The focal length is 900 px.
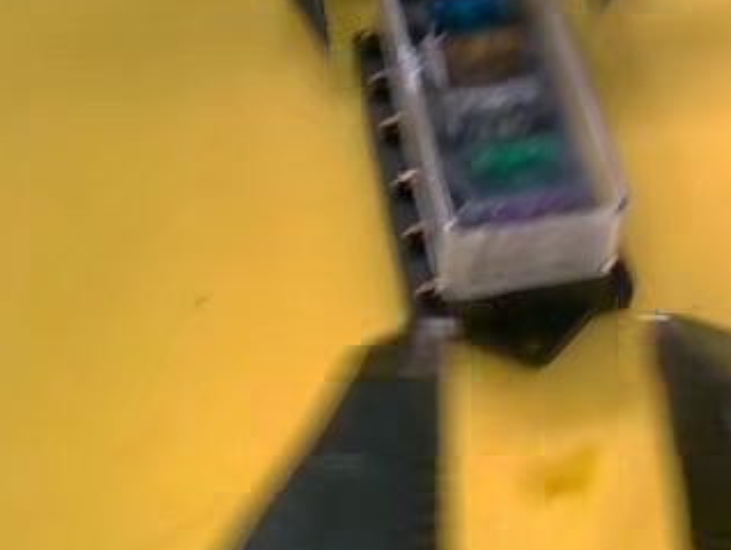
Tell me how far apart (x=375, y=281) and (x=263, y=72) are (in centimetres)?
7.2

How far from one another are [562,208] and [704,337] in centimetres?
9.7

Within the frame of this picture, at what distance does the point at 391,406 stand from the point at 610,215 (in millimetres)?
114

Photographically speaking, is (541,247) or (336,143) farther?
(336,143)

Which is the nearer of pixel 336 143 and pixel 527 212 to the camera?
pixel 527 212

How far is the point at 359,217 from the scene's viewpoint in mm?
224

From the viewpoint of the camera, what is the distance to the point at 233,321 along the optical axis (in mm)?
212

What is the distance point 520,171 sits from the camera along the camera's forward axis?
190mm

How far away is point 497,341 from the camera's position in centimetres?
19.8

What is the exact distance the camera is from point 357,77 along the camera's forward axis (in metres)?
0.245

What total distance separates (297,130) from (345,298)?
5.1 cm

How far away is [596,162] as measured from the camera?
0.189 metres

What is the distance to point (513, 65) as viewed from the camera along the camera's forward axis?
0.676ft

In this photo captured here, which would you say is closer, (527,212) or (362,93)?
(527,212)

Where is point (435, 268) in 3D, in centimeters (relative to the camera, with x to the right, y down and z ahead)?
(1.5, -0.1, 19.9)

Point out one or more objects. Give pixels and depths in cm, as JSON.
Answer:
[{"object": "box", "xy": [493, 109], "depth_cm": 20.0}]

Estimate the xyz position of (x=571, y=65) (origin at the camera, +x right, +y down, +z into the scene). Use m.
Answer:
(0.046, -0.047, 0.202)

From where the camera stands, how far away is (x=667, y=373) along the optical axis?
9.2 centimetres
